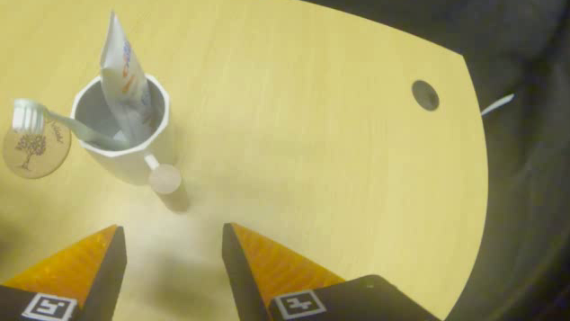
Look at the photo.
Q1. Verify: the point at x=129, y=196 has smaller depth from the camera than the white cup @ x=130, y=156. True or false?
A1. false

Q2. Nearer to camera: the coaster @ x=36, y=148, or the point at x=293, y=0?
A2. the coaster @ x=36, y=148

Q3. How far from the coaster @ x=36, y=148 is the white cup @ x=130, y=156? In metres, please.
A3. around 0.162 m

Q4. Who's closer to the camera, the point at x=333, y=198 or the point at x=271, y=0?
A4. the point at x=333, y=198

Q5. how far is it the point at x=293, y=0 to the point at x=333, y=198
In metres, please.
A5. around 0.358 m

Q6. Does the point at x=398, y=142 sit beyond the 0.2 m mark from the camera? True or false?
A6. true

